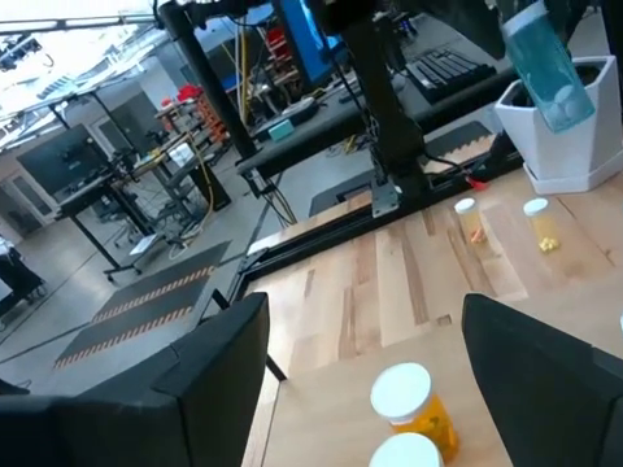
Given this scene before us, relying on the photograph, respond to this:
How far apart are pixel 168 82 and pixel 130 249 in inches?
75.67

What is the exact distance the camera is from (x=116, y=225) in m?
4.66

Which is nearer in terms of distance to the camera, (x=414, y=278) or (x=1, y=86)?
(x=414, y=278)

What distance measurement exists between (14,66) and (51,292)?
2444 mm

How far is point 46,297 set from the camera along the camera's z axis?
4.94m

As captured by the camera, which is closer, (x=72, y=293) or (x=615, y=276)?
(x=615, y=276)

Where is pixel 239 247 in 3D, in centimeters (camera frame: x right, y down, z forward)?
(-57.2, 11.0, 339.7)

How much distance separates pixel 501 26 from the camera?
0.21 meters

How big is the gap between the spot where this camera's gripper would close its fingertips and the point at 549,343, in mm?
45

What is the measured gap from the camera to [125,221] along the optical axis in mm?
4667

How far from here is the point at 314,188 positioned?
344.9 centimetres

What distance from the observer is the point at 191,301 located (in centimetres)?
299.4

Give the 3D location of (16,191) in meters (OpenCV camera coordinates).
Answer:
(-3.269, -0.467, 4.766)

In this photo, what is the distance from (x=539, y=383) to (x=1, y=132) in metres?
5.66

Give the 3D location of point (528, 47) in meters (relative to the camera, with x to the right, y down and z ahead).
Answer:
(0.107, -0.092, 0.201)

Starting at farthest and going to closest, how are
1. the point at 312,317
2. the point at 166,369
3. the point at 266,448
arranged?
1. the point at 312,317
2. the point at 266,448
3. the point at 166,369

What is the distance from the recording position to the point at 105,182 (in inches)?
154.56

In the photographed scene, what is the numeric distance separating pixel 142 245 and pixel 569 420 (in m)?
4.65

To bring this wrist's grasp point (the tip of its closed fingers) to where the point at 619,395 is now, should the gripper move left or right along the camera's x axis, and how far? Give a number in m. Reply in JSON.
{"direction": "right", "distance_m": 0.028}

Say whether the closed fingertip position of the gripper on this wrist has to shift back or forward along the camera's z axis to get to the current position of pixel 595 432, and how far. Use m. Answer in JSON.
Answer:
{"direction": "back", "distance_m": 0.050}

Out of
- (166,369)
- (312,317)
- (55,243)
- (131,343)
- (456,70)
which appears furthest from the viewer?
(55,243)

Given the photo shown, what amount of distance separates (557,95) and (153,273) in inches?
160.56

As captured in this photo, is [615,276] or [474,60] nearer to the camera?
[615,276]

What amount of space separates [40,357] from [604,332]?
422.7 cm

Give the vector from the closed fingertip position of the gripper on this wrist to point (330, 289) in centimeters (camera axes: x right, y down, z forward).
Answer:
(1.6, 6.9, 55.5)

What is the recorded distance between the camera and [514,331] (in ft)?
0.26

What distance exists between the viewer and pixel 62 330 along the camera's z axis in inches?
152.04
